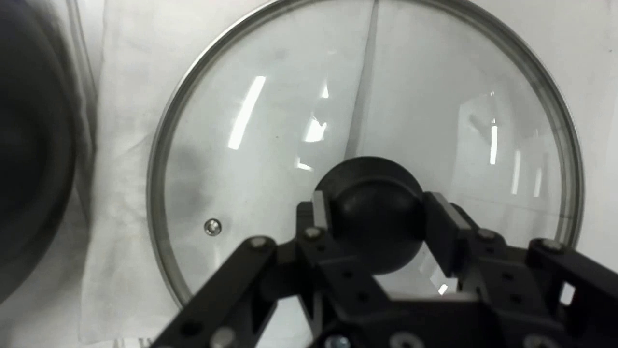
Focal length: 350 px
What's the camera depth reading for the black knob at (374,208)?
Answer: 155 millimetres
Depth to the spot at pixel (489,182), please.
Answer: 213 millimetres
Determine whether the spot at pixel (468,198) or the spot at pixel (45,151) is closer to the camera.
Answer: the spot at pixel (45,151)
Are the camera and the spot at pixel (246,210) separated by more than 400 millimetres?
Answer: no
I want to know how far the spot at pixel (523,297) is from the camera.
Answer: 89 millimetres
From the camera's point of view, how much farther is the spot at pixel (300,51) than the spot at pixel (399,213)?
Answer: 47 millimetres
